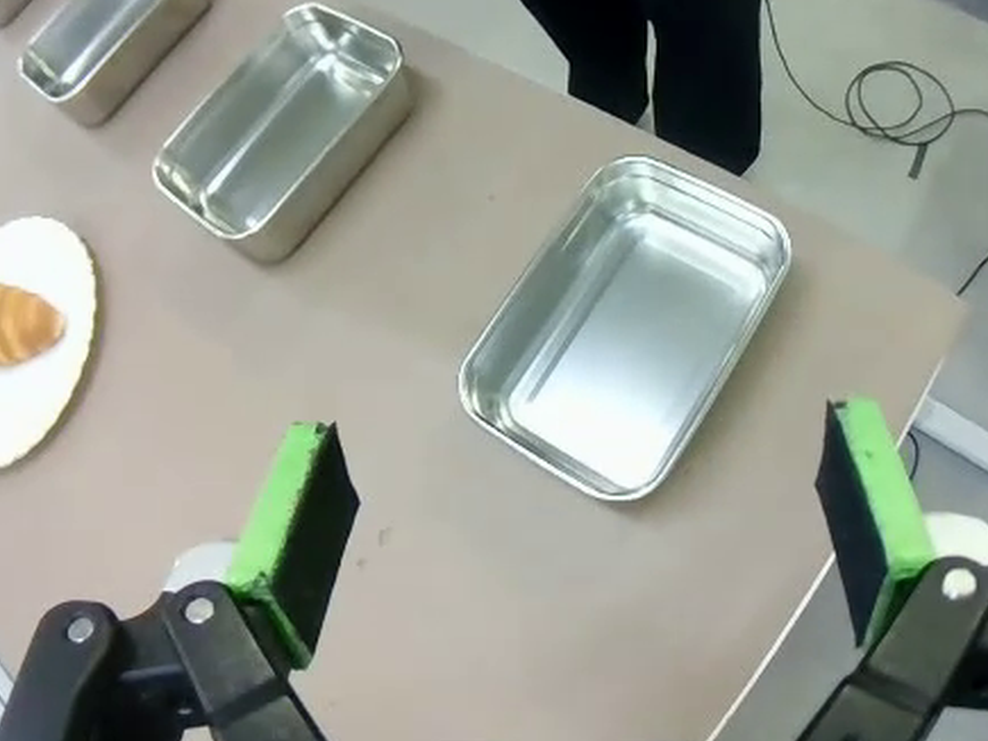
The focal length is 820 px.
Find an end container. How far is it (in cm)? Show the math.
Position in the image: (630, 319)
Opposite edges: (538, 462), (713, 185)
Apparent span = √((713 - 538)² + (462 - 185)²) = 328 px
Real span ≈ 19.0 cm
Depth = focal length · real span / apparent span = 820 · 19.0 / 328 = 47.5 cm
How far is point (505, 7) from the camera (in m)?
1.858
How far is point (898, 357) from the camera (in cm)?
46.0
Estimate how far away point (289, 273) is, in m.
0.550
